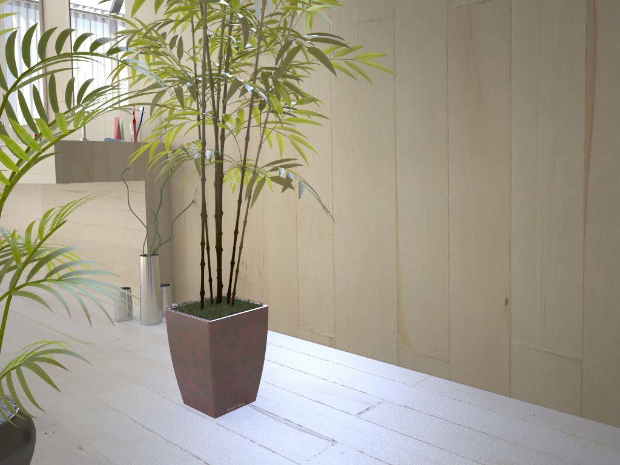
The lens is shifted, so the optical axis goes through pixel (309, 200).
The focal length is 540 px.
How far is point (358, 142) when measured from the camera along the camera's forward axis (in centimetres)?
178

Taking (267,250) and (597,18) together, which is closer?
(597,18)

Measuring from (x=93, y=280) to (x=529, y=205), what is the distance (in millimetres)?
1076

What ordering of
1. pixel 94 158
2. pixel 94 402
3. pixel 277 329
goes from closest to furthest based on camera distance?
pixel 94 402 < pixel 277 329 < pixel 94 158

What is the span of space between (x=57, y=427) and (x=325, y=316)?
0.92 m

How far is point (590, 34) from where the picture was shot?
1293 mm

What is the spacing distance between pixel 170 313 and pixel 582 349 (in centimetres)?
107

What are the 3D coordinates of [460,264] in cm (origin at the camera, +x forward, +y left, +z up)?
(156, -44, -19)

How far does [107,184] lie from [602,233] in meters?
2.24

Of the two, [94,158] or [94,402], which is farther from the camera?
[94,158]

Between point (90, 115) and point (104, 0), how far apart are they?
2.59 ft

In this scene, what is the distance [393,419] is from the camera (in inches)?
53.4

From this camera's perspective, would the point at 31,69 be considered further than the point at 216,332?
No

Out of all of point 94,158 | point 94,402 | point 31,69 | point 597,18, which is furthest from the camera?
point 94,158

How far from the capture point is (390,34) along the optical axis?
5.49 ft

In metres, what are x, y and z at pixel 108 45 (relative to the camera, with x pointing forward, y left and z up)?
(2.90, 1.09, 0.84)

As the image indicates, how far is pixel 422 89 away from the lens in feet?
5.28

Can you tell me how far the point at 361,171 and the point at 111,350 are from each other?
1.10 metres

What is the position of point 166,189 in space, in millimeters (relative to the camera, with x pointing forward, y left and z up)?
(2546, 683, 53)

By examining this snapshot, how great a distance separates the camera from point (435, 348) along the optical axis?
1632 millimetres

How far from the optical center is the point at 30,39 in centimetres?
107

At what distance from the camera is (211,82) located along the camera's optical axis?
140 cm

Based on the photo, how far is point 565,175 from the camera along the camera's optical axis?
4.43 feet
